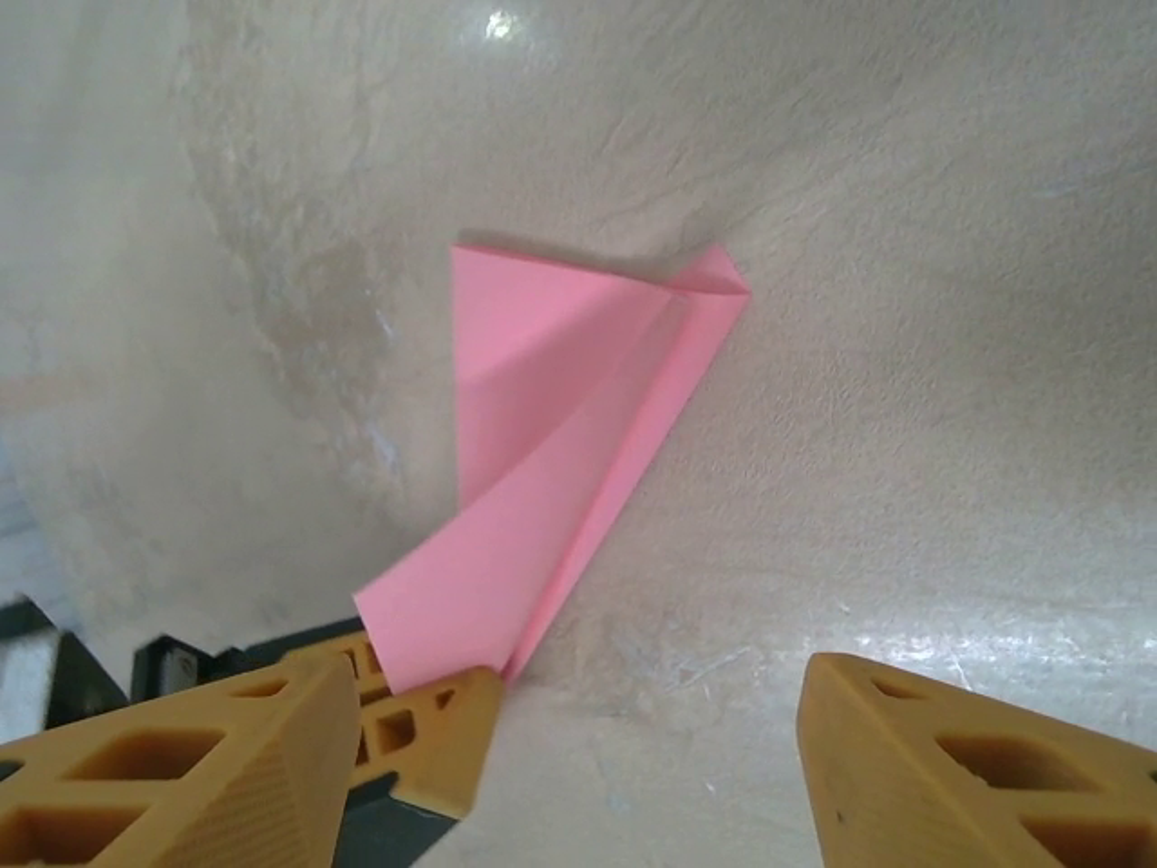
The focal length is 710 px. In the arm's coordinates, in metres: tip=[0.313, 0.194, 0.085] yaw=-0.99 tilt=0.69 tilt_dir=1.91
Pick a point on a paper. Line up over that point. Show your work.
Paper: pixel (581, 362)
Going straight down, the gripper lands at: (800, 508)
Gap right in the picture: about -0.057 m
Gap up in the picture: about 0.023 m
Picture right, in the arm's axes = (cos(yaw), sin(yaw)) = (cos(-0.99), sin(-0.99)) = (0.549, -0.836)
Picture up, in the arm's axes = (-sin(yaw), cos(yaw)) = (0.836, 0.549)
Move = gap right * picture right + gap up * picture up = -0.057 * (0.549, -0.836) + 0.023 * (0.836, 0.549) = (-0.012, 0.060) m
New position = tip + move = (0.313, 0.194) + (-0.012, 0.060) = (0.301, 0.254) m
Length of the move = sqrt((-0.012)^2 + 0.060^2) = 0.061 m
Lined up before the move (within 0.02 m)? 0.061 >= 0.02, so no
